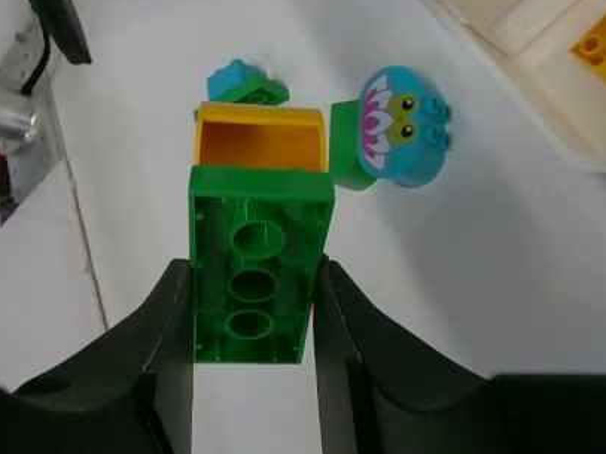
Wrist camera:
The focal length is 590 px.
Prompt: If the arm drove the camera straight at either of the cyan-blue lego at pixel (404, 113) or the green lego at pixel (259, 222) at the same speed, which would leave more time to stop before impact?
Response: The cyan-blue lego.

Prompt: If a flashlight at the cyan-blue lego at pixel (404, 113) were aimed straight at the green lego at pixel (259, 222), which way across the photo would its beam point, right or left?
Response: Left.

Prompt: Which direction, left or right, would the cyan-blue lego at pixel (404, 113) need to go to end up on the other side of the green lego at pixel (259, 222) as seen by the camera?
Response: Left.

